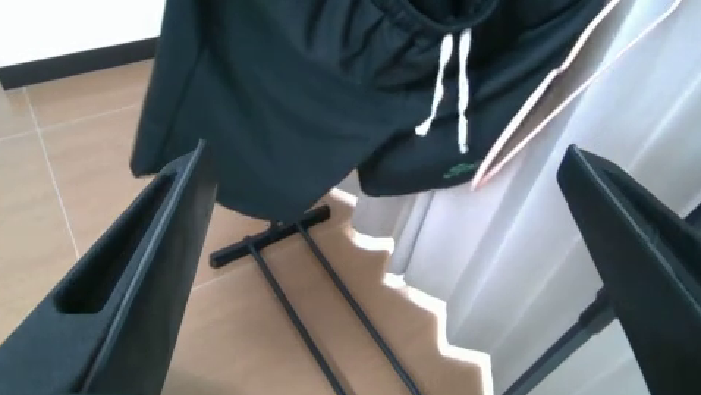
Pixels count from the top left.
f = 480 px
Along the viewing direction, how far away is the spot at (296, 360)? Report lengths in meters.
around 1.263 meters
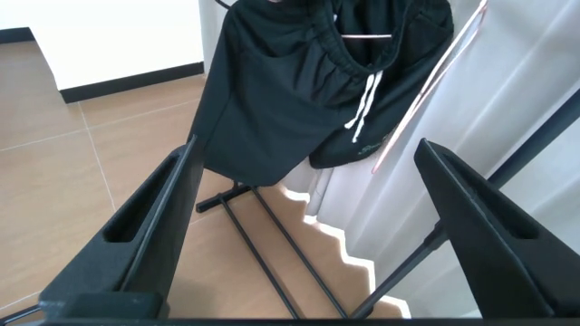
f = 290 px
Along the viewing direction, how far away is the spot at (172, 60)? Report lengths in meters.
around 1.995 meters
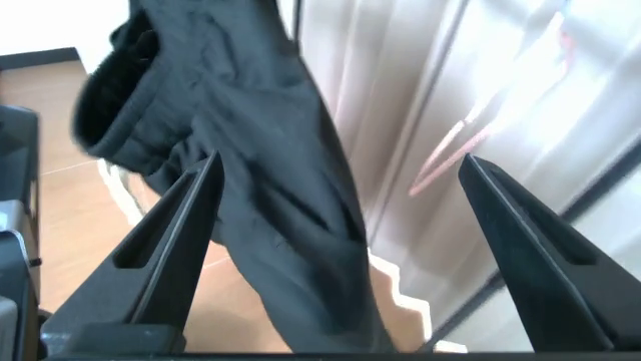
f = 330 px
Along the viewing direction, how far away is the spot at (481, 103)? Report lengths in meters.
around 0.792 meters
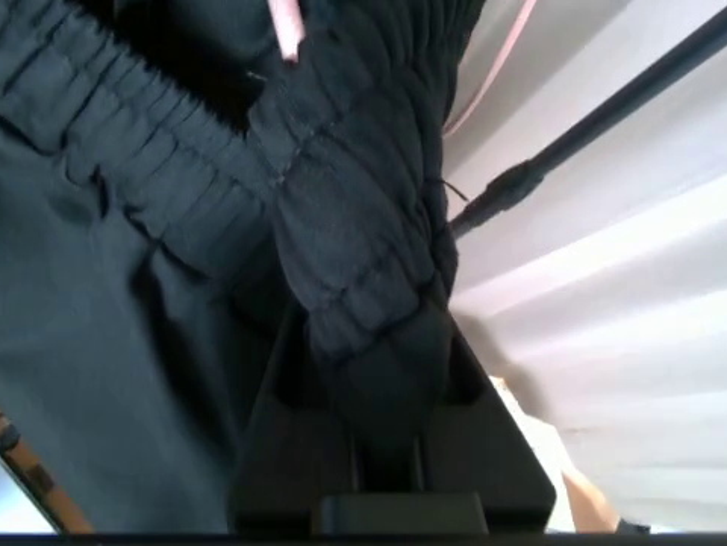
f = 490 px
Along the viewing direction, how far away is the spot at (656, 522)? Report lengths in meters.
around 1.349 meters
